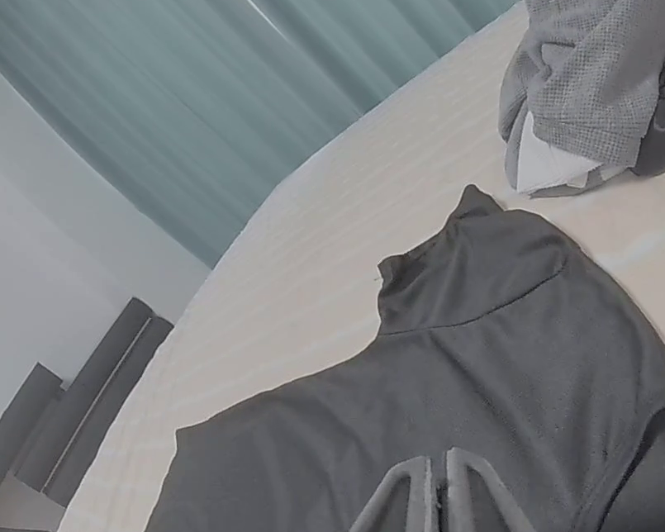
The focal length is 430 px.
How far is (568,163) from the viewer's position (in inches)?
10.77

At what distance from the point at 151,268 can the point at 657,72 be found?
277.3cm

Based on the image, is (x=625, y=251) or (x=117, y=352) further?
(x=117, y=352)

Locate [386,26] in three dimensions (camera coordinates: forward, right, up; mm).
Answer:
(1415, 167, 865)

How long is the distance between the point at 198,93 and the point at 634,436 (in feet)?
6.856

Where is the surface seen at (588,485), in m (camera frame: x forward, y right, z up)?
(0.159, 0.111, -0.102)

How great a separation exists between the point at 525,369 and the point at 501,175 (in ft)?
0.799

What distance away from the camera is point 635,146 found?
232 mm

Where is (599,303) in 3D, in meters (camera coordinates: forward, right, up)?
(0.213, 0.150, -0.023)

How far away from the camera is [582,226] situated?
0.889 feet

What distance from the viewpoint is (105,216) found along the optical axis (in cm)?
252.8

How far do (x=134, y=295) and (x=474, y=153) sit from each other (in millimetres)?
2478

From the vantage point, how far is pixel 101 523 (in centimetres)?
65.9

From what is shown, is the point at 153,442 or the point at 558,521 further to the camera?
the point at 153,442

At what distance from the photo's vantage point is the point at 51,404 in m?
2.054

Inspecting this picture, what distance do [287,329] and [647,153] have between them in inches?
18.59

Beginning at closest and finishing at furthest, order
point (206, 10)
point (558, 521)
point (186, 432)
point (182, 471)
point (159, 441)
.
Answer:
point (558, 521) < point (182, 471) < point (186, 432) < point (159, 441) < point (206, 10)

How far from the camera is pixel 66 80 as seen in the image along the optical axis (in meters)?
2.101

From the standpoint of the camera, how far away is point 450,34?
1.353 metres

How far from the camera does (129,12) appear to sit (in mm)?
1716

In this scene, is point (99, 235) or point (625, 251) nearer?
point (625, 251)

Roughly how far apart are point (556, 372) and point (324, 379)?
0.236 metres

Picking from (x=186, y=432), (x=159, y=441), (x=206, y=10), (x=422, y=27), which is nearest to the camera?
(x=186, y=432)
